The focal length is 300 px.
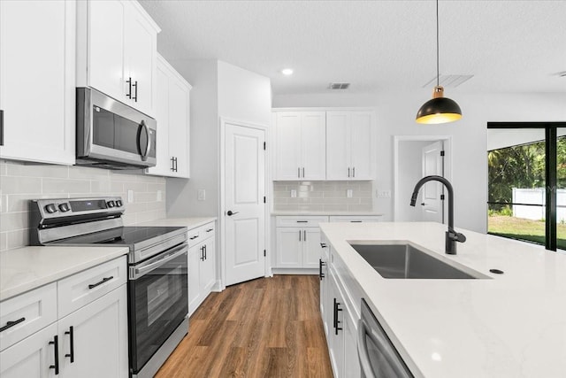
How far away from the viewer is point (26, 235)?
5.56 ft

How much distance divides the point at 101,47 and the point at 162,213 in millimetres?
2064

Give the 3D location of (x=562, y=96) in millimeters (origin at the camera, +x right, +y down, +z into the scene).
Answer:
(4522, -1486, 4910)

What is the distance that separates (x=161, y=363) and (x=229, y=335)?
1.99ft

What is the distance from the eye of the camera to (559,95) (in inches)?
194

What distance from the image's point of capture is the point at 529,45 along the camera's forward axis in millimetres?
3314

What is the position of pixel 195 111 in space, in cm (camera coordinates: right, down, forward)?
(-105, -93, 368)

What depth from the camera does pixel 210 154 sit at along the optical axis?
3.65 meters

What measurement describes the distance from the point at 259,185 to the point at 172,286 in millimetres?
2056

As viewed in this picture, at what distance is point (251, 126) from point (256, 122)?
107 millimetres

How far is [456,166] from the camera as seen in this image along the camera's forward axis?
4941mm

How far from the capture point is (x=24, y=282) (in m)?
1.04

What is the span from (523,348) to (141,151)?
2.32 meters

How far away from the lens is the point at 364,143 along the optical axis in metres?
4.61

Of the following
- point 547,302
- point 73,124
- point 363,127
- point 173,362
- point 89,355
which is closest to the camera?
point 547,302

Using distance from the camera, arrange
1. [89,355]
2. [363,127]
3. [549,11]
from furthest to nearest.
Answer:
[363,127] → [549,11] → [89,355]

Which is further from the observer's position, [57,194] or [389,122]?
[389,122]

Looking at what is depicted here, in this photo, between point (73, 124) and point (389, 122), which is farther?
point (389, 122)

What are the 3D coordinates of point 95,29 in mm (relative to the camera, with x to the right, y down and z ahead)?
(-1089, -922, 1761)

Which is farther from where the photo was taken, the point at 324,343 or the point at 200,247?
the point at 200,247

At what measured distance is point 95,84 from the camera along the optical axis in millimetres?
1750

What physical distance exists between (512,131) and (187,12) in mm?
5482

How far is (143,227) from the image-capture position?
2.56 metres
